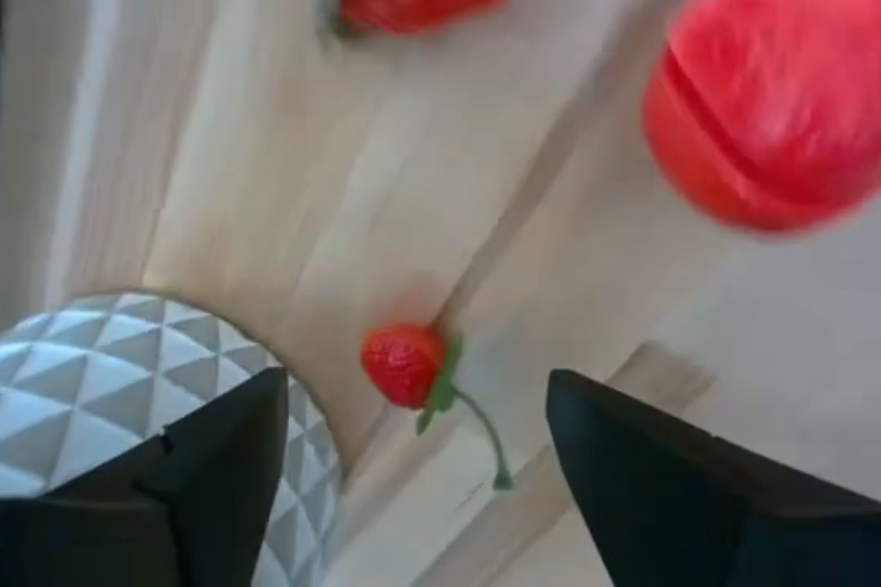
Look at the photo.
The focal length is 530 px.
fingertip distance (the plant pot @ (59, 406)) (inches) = 3.0
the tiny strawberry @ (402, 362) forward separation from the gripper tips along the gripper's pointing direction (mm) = 25
